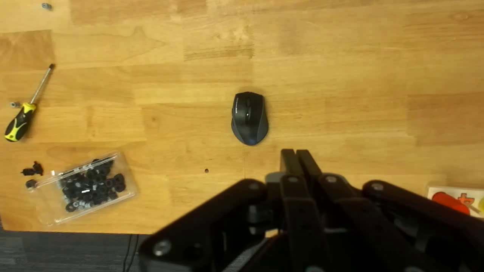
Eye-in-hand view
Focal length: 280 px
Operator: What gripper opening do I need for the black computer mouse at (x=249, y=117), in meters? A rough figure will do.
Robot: approx. 0.07 meters
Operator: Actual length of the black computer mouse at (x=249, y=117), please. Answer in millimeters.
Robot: approx. 103 millimeters
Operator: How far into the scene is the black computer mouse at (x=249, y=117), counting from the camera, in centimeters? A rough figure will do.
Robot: approx. 52 centimeters
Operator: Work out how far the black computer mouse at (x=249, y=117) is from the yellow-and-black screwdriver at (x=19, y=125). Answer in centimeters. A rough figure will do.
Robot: approx. 49 centimeters
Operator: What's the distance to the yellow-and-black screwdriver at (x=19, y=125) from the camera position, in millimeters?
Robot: approx. 585 millimeters
